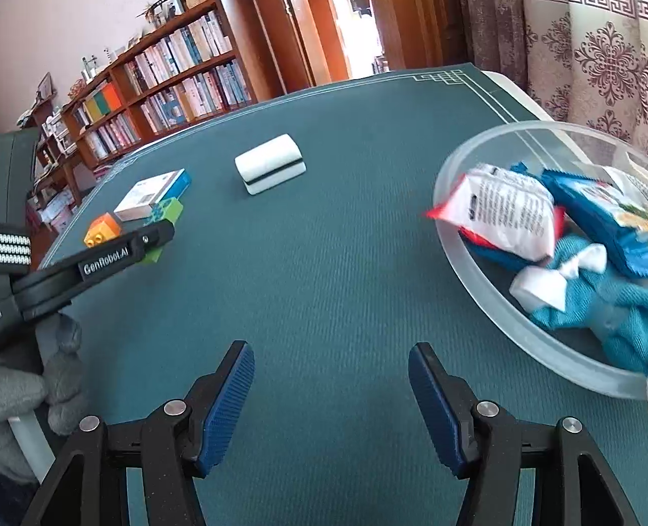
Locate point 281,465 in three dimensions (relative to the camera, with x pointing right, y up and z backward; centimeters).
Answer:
(-2.1, -9.7, -12.5)

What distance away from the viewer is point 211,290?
0.714 ft

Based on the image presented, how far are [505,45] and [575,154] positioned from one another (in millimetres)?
608

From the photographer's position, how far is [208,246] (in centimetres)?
25.5

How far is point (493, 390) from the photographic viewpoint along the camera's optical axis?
0.398 feet

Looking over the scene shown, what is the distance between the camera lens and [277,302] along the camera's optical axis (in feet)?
0.636

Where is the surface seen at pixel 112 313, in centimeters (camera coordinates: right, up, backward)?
(-19.5, -4.6, -23.6)

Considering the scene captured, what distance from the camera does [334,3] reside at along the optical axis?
1798 mm

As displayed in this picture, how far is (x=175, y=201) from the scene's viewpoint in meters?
0.231

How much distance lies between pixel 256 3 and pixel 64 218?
2.609m

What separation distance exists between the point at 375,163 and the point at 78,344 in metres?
0.272

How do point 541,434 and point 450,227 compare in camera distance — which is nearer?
point 541,434

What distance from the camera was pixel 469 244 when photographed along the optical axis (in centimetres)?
15.3

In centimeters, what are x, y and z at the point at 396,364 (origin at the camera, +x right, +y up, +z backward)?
(3.6, -5.1, -14.6)

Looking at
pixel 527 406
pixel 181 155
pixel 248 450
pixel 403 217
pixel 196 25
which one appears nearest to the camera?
pixel 527 406

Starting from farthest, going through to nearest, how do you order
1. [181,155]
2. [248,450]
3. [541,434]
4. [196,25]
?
[196,25], [181,155], [248,450], [541,434]

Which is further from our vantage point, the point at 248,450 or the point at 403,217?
the point at 403,217

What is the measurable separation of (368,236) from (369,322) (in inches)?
2.63

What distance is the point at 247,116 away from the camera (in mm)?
463

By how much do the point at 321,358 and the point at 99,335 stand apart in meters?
0.213

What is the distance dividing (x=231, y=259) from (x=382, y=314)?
12.7 cm

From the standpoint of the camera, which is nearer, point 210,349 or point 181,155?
point 210,349

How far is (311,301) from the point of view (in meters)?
0.187
